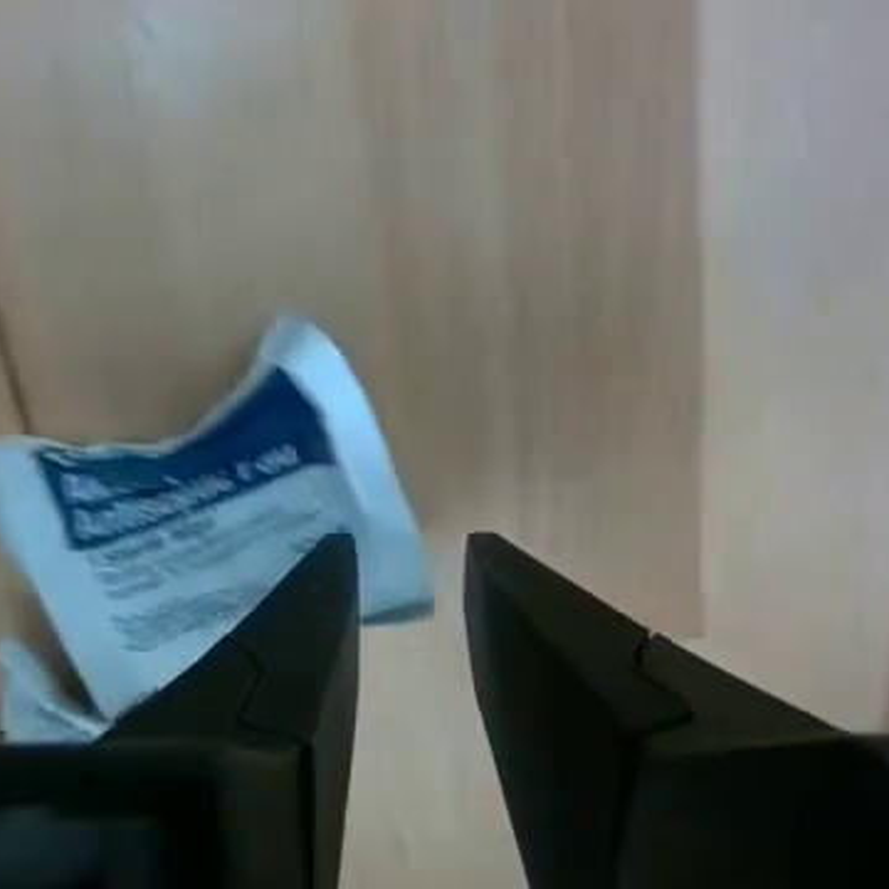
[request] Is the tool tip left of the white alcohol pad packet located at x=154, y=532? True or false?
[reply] False.
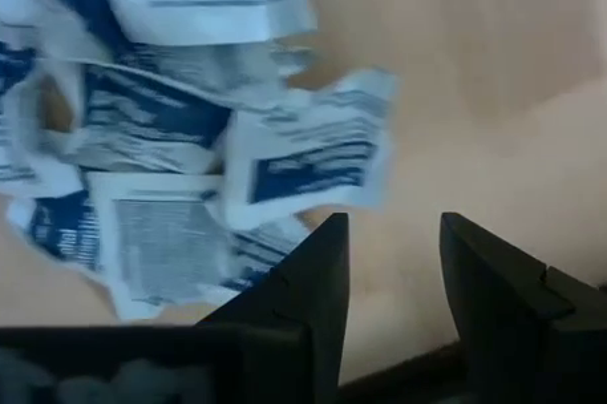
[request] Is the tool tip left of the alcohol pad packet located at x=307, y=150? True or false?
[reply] False.
